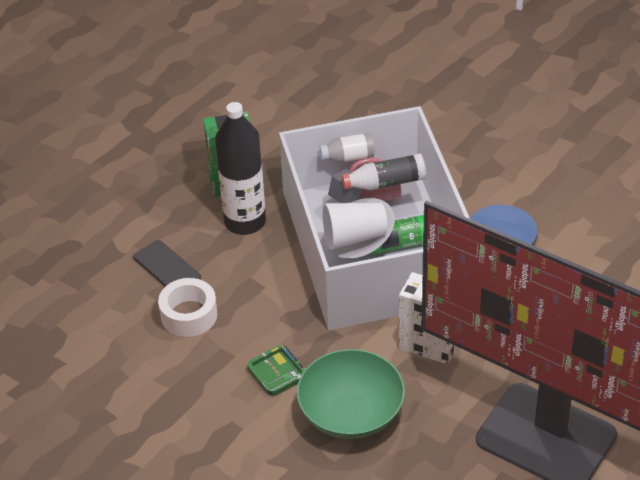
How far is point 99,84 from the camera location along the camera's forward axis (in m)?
3.557

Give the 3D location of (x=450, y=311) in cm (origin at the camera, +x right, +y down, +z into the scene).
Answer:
(23.1, 12.6, 273.9)

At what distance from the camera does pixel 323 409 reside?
2878 millimetres

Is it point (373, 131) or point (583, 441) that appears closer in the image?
point (583, 441)

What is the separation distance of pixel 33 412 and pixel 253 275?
525 mm

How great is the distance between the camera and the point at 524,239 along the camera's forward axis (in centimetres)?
315.9

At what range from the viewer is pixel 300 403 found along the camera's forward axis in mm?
2818

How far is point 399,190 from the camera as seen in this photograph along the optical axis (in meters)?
3.220

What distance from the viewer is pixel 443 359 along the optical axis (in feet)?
9.661

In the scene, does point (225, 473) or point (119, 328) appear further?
point (119, 328)

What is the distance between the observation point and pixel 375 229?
3031 mm

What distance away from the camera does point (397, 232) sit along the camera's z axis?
3.119m

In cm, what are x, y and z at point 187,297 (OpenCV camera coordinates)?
(-26.3, 11.4, 307.7)

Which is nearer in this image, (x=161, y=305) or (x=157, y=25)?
(x=161, y=305)

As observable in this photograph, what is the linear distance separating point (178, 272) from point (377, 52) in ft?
2.654

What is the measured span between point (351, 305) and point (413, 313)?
14.8 cm

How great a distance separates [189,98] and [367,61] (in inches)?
16.60
